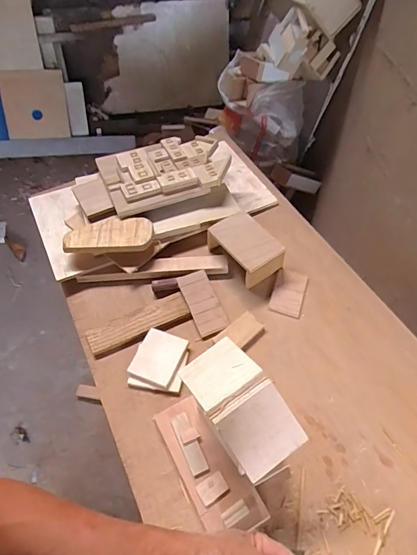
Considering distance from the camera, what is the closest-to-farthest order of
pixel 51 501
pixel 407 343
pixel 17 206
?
pixel 51 501 → pixel 407 343 → pixel 17 206

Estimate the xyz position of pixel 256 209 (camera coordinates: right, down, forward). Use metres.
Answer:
(0.106, -0.151, 0.860)

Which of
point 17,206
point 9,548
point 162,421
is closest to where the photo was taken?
point 9,548

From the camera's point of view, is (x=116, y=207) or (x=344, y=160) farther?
(x=344, y=160)

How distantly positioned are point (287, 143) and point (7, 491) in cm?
139.4

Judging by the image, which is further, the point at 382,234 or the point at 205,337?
the point at 382,234

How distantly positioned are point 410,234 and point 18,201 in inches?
67.92

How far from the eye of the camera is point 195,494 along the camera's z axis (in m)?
0.532

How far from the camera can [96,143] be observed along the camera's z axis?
7.145 feet

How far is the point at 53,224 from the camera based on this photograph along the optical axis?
0.833 meters

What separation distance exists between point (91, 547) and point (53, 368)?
1.216m

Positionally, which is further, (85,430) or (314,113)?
(314,113)

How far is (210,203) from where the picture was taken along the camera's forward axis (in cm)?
81.8

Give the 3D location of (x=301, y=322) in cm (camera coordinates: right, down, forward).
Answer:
(16.8, 8.1, 70.6)

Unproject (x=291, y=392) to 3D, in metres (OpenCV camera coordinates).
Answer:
(0.136, 0.189, 0.640)

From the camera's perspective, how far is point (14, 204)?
1910 mm

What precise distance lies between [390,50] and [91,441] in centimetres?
151.4

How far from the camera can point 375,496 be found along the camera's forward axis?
1.777ft

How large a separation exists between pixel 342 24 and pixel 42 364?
5.193 ft

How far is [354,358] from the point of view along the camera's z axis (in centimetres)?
67.0

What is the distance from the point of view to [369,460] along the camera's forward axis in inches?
22.33

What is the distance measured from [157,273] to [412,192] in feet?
2.363

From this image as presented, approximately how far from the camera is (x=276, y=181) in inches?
59.65
